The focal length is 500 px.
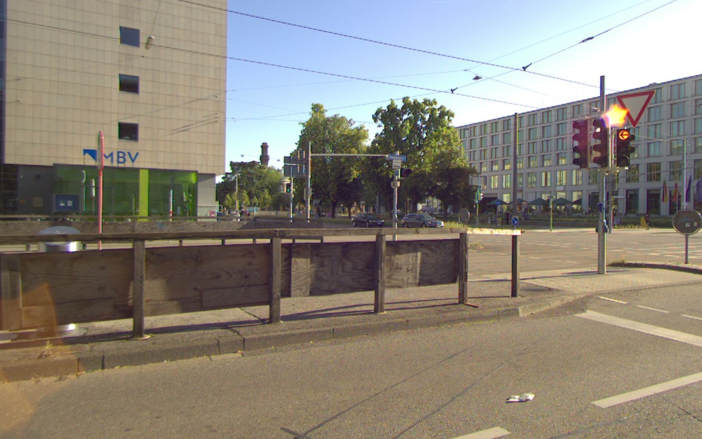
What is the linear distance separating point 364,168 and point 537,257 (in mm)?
56411

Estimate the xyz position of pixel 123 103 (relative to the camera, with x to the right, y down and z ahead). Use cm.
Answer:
(-1627, -802, 3626)

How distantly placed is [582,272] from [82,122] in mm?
34888

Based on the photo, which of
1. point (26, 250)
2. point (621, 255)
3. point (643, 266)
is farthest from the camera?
point (621, 255)

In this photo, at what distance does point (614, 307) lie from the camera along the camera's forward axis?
746cm

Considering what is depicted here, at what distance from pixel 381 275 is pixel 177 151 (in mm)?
34713

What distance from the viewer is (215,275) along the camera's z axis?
219 inches

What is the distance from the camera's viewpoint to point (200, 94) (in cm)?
3871

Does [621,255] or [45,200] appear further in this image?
[45,200]

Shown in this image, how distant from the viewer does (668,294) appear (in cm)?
837

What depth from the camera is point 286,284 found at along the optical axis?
19.5ft

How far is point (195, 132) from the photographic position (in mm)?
38615

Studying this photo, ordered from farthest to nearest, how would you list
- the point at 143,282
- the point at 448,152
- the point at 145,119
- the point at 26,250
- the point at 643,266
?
the point at 448,152, the point at 145,119, the point at 643,266, the point at 143,282, the point at 26,250

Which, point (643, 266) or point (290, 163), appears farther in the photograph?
point (290, 163)

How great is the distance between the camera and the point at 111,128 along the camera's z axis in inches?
1418

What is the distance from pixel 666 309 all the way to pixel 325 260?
529 centimetres

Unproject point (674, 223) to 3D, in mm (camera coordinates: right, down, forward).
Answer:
(8680, 106, 12888)

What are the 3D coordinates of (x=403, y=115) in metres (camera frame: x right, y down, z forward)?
(6.91, -13.05, 64.36)

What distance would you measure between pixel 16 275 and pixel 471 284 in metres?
6.86

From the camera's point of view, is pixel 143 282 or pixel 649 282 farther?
pixel 649 282

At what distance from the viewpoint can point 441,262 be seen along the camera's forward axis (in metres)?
7.02

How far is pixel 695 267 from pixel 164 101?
116ft

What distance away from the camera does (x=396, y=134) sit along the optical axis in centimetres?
6590
